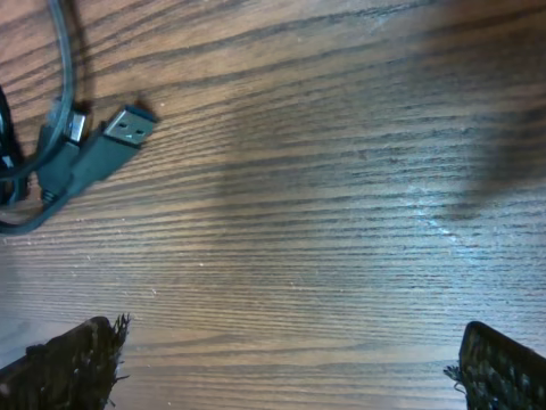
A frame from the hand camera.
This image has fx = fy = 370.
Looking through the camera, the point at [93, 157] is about 144 millimeters away.
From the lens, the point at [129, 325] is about 223 millimeters away.
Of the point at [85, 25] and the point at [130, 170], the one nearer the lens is the point at [85, 25].
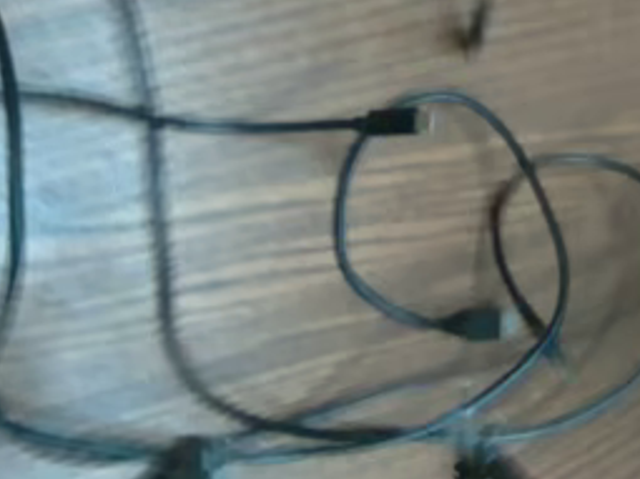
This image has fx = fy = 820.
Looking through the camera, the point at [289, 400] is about 381 millimeters away.
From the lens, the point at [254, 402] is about 373 millimeters away.
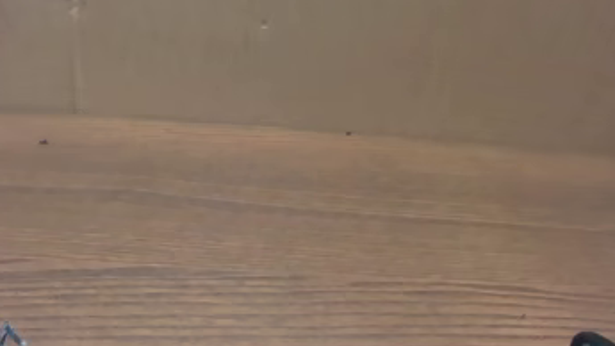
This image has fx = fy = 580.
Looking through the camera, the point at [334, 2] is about 581 millimeters away.
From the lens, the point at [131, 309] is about 364 millimeters away.
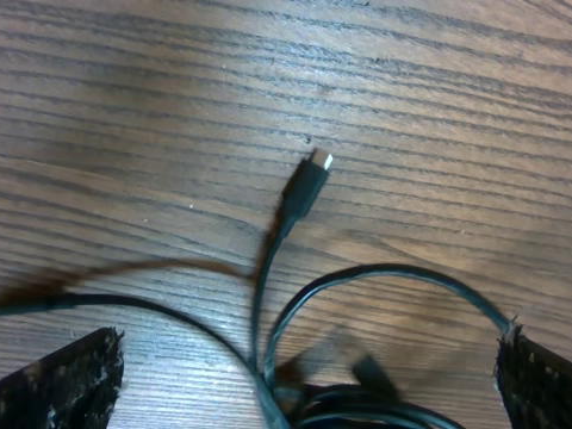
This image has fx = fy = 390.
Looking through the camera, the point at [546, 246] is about 208 millimeters away.
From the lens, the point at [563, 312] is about 227 millimeters away.
